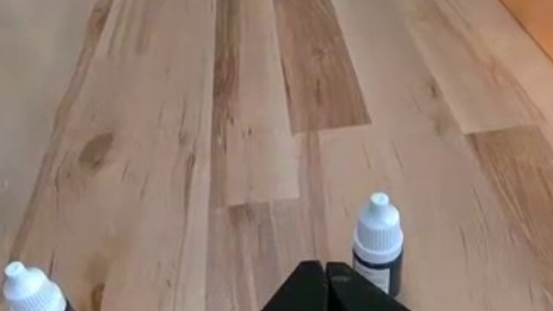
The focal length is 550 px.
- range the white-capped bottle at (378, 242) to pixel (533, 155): 12 centimetres
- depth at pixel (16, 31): 45 centimetres
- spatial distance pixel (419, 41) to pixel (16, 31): 31 centimetres
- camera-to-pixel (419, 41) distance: 36 centimetres
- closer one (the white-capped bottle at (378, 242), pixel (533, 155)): The white-capped bottle at (378, 242)
